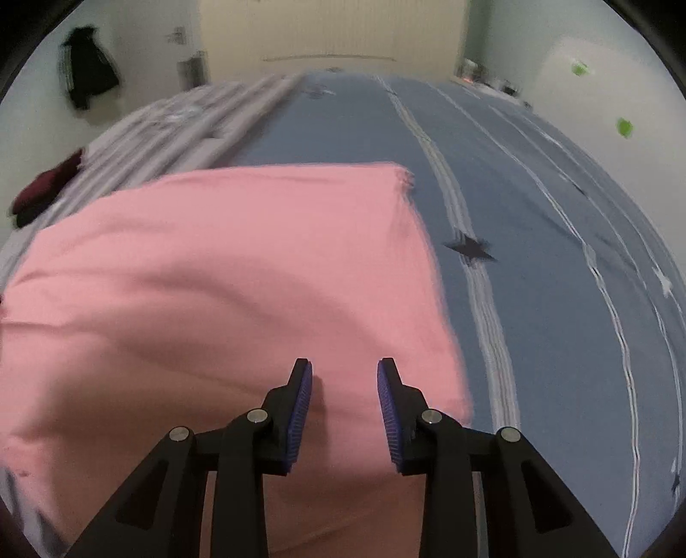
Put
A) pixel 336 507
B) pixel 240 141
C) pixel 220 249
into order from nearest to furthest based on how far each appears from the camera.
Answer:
1. pixel 336 507
2. pixel 220 249
3. pixel 240 141

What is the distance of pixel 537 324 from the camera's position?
0.132m

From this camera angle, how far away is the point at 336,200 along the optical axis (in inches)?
7.26

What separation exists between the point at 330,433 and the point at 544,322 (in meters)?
0.144

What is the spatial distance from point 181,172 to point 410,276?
0.880ft

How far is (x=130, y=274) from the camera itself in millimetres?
143

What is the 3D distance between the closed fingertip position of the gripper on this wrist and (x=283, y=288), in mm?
54

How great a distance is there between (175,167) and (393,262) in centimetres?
28.2

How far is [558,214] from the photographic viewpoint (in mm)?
206

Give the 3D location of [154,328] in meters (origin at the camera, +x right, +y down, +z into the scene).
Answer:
(-0.108, 0.018, 0.121)

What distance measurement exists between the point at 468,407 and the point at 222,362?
4.75 inches

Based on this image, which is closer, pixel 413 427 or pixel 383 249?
pixel 413 427

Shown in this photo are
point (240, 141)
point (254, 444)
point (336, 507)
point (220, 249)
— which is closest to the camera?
point (254, 444)

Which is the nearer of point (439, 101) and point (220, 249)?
point (220, 249)

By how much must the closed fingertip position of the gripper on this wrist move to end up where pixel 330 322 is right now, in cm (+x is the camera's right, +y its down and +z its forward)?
(-0.8, -2.3, 0.2)

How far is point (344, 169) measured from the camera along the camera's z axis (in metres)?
0.207

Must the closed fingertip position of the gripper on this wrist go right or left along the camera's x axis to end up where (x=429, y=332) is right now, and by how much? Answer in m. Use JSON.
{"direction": "right", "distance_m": 0.043}

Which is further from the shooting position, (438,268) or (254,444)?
(438,268)

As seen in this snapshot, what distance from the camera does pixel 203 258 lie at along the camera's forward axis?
148 millimetres

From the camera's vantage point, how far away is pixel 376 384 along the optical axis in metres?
0.115

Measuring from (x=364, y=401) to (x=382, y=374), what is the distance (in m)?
0.020

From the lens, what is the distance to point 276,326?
0.130 meters

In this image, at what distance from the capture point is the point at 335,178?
0.199 metres

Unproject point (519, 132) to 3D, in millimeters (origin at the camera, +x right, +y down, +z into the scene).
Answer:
(363, -337, 376)

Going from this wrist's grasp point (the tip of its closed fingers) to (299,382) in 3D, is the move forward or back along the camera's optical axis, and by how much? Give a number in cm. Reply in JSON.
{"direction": "back", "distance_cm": 3.7}

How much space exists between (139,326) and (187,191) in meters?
0.138

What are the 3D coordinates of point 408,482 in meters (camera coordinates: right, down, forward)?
(0.028, 0.079, 0.089)
